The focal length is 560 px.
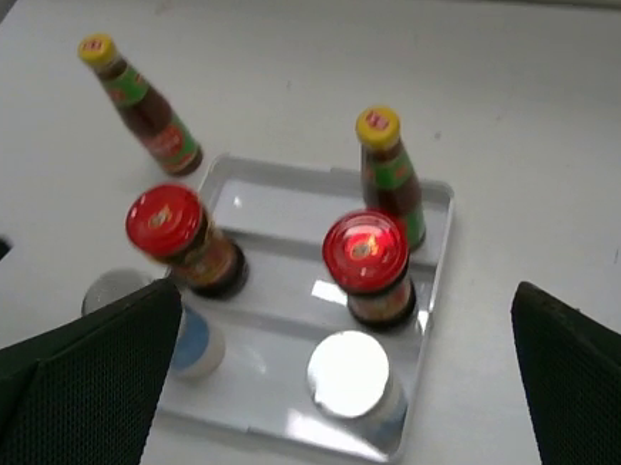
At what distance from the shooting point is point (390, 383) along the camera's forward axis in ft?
1.216

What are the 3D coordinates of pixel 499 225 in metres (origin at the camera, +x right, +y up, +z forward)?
(0.193, 0.007, 0.555)

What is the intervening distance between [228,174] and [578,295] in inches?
15.44

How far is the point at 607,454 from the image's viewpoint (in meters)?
0.086

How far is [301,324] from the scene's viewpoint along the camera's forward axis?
0.555 meters

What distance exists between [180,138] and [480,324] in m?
0.381

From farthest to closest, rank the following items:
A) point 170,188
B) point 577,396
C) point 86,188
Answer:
point 86,188 > point 170,188 > point 577,396

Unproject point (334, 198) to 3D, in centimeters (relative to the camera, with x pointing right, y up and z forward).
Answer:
(2.7, 3.7, 61.0)

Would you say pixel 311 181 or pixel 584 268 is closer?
pixel 584 268

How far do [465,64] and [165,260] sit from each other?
0.419m

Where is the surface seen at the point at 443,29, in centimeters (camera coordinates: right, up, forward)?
(16.8, 25.7, 68.9)

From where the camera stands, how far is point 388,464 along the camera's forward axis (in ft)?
1.583

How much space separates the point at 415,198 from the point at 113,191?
1.292 ft

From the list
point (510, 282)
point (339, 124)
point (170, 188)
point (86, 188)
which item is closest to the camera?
point (170, 188)

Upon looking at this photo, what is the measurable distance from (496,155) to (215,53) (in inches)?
15.88

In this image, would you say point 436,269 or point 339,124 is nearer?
point 436,269

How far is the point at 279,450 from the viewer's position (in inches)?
20.20

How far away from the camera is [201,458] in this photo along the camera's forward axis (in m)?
0.528

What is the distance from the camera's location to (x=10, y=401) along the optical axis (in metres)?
0.085

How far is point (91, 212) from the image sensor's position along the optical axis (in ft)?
2.267

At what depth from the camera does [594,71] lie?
609 mm

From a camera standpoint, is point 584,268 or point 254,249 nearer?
point 584,268
